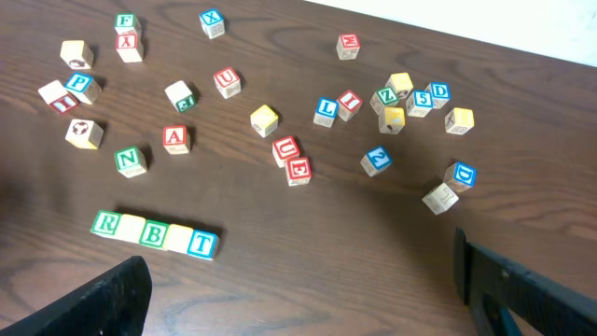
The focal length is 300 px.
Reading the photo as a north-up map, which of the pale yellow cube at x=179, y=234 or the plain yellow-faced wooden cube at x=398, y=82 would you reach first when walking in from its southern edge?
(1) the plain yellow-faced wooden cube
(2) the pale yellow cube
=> 2
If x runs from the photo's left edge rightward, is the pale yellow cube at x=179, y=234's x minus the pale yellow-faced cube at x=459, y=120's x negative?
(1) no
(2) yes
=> 2
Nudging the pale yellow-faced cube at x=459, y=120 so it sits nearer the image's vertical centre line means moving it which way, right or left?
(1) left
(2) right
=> 1
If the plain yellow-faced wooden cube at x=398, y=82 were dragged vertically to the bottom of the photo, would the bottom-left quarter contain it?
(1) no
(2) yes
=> 1
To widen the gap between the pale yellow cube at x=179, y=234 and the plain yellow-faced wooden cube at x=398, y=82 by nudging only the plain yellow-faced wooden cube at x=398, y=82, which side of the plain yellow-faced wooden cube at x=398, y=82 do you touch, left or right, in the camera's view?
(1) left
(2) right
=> 1
